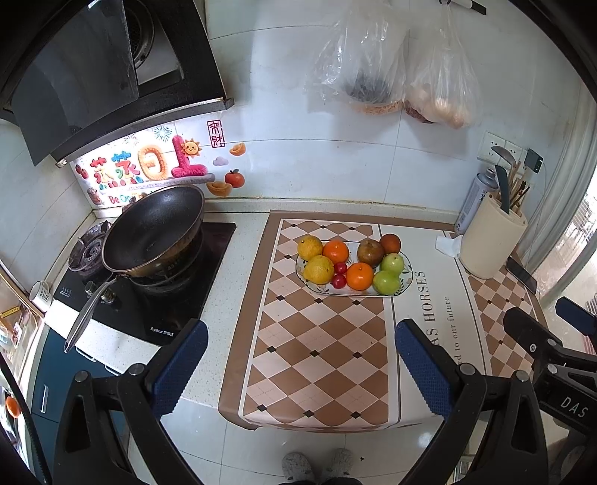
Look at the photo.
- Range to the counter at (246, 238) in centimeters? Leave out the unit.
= 63.0
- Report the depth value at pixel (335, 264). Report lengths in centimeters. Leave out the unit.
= 50.7
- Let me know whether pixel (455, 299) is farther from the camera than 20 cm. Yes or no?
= yes
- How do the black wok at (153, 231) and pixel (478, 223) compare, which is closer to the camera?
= pixel (478, 223)
